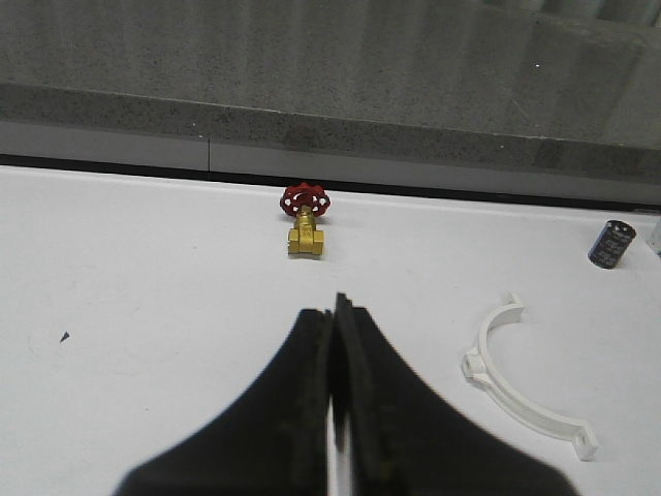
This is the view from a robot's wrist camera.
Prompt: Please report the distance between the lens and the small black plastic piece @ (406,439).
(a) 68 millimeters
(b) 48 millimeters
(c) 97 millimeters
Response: a

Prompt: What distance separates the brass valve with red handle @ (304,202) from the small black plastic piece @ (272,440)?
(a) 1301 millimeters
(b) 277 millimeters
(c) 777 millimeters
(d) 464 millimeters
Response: d

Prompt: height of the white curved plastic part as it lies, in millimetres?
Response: 17 millimeters

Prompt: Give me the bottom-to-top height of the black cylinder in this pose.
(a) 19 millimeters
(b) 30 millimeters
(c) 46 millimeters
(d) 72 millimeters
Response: c

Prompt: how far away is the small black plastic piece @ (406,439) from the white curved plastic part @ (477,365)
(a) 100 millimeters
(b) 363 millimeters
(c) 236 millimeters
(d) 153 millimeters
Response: b

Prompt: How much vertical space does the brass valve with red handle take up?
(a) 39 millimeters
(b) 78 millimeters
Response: a

